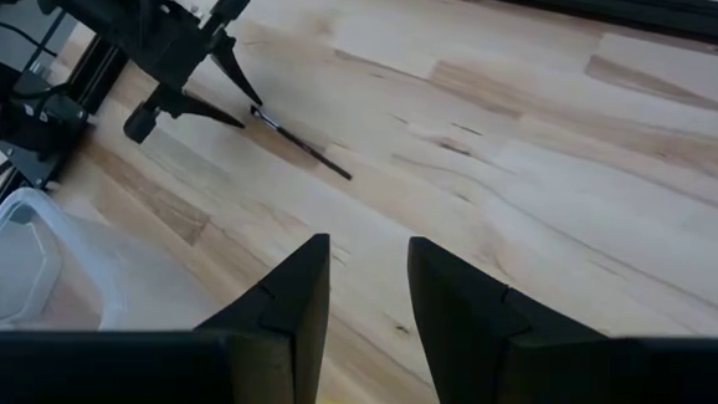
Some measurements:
Query: What's the approach distance from the fingertips to the paintbrush at (302, 144)?
a: 31.0 cm
b: 20.6 cm
Result: a
Query: For alignment with the paintbrush at (302, 144), what lateral step should the arm take?
a: 4.1 cm to the right
b: 4.1 cm to the left
Result: b
